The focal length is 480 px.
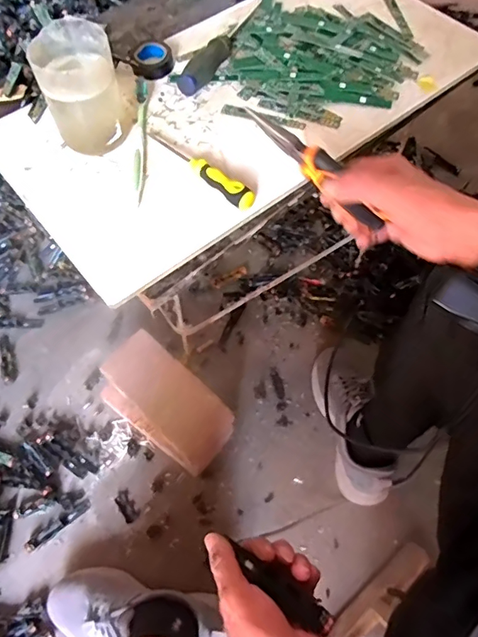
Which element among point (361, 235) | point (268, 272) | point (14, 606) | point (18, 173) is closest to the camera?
point (361, 235)

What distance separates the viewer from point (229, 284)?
949 mm

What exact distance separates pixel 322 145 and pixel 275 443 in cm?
48.8

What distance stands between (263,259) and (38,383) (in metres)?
0.492

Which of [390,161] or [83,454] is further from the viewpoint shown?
[83,454]

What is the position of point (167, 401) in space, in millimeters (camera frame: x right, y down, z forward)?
(-112, 130, 749)

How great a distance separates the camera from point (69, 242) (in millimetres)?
466

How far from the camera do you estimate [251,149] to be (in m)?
0.512

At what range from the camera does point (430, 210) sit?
365 millimetres

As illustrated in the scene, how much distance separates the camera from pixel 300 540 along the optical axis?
74.0cm

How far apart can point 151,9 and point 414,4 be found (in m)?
0.353

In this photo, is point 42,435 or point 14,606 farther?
point 42,435

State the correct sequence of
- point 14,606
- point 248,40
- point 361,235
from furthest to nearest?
point 14,606
point 248,40
point 361,235

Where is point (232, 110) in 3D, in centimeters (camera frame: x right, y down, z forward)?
(-0.8, -24.1, 54.9)

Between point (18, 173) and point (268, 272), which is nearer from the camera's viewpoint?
point (18, 173)

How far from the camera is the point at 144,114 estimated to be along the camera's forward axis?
21.18 inches

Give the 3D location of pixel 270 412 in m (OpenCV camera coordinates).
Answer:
(0.054, 0.163, 0.824)

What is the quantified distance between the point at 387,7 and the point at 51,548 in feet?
2.987

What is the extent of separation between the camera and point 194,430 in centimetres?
74.5

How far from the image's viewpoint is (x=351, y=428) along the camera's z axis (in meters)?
0.712

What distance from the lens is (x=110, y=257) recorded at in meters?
0.461

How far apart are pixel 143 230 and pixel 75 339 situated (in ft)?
1.561

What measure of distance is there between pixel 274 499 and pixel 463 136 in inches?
35.19
